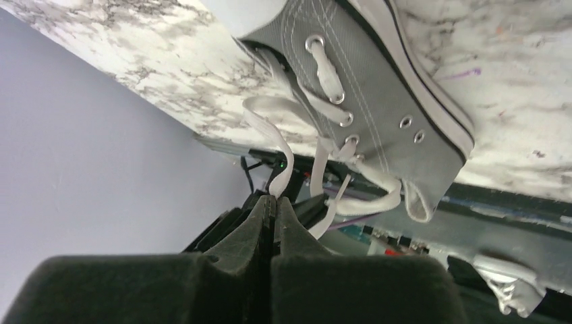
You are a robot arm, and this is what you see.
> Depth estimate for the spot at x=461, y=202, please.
38.3 cm, roughly.
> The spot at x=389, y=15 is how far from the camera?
14.2 cm from the camera.
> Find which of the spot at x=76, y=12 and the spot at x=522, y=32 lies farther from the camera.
I think the spot at x=76, y=12.
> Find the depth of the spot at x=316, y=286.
Approximately 3.1 cm.
